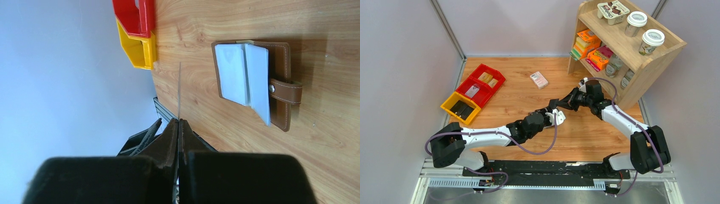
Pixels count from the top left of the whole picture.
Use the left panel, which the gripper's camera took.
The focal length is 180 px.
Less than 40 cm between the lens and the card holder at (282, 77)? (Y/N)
Y

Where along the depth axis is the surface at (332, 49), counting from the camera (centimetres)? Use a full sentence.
The range from the camera to the surface at (332, 49) is 16.6 cm.

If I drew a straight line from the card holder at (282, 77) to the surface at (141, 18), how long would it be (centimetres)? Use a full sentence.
The card holder at (282, 77) and the surface at (141, 18) sit about 41.0 cm from each other.

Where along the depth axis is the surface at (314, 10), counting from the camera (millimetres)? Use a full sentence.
The depth of the surface at (314, 10) is 169 mm.

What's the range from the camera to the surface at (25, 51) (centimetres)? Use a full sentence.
The z-distance from the camera to the surface at (25, 51) is 59.3 cm.

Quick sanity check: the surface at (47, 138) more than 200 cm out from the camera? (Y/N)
N

